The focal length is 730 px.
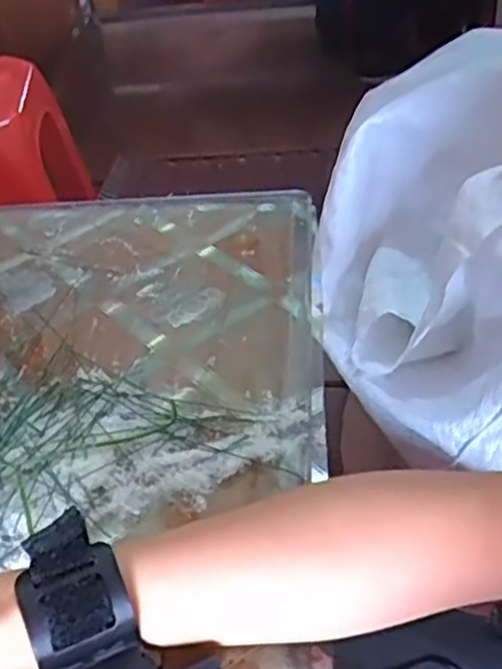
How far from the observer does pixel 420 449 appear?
57.3cm

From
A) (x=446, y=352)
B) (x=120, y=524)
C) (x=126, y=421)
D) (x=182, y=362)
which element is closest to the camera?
(x=120, y=524)

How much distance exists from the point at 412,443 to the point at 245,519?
30.5 centimetres

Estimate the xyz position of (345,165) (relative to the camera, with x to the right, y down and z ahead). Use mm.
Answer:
(85, -152, 652)

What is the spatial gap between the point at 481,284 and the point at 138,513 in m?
0.32

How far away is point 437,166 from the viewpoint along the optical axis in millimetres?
661

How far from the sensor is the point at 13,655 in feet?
0.81

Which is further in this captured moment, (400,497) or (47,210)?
(47,210)

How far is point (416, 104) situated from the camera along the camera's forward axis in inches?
26.20

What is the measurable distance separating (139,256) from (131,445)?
175 millimetres

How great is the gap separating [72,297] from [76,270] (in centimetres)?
3.3

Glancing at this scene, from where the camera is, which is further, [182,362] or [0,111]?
[0,111]

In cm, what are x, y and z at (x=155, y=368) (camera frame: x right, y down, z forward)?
(-5.8, 2.1, 44.1)

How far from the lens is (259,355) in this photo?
44.4 centimetres

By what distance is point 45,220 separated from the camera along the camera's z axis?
0.58m

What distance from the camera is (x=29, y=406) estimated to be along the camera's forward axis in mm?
420

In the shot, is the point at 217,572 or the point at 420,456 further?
the point at 420,456

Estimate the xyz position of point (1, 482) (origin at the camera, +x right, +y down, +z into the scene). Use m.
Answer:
(-0.130, 0.077, 0.379)

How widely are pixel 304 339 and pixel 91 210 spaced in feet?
0.73

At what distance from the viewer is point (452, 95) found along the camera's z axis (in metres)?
0.66

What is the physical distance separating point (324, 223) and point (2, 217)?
0.914 feet

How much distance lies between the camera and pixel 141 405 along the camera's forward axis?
0.41 metres

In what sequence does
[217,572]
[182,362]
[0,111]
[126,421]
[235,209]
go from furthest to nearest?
[0,111], [235,209], [182,362], [126,421], [217,572]
